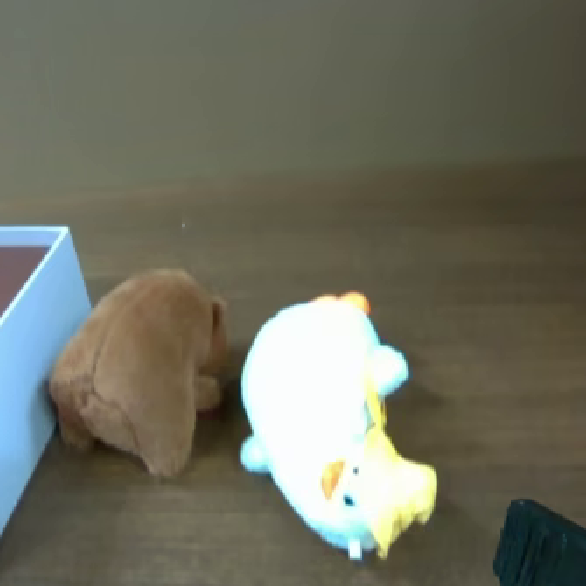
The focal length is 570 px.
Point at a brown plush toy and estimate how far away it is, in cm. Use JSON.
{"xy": [142, 359], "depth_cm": 28.1}
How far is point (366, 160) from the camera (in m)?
0.60
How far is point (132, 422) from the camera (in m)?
0.28
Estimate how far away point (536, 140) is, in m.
0.58
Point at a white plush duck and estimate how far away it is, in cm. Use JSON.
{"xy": [320, 373], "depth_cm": 27.4}
